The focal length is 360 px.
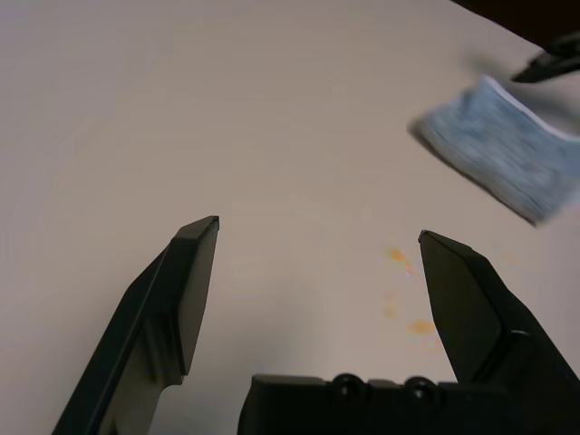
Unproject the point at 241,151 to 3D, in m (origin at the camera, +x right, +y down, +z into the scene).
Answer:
(-0.043, -0.061, 0.321)

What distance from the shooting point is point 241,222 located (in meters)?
0.275

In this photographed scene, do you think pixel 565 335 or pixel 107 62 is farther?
pixel 107 62

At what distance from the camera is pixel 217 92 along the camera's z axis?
36.6 cm

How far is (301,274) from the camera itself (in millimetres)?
255

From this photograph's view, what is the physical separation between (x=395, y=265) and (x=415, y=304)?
3.2cm

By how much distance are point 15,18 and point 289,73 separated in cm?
30.1

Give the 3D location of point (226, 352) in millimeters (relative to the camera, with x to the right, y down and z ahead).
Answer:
(-39, 81, 218)

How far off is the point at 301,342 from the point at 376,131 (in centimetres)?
22.5

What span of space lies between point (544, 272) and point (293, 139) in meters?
0.240

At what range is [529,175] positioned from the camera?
13.20 inches

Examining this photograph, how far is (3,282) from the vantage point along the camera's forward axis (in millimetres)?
231

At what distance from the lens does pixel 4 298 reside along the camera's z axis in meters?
0.226

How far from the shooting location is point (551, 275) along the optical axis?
0.945 feet

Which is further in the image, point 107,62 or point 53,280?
point 107,62

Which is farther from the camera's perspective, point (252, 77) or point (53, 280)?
point (252, 77)

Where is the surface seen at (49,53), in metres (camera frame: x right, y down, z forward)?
(-0.244, -0.168, 0.360)

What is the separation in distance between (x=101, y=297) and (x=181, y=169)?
12.4 centimetres

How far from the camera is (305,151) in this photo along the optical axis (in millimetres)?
328

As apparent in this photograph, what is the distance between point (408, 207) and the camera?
0.997ft
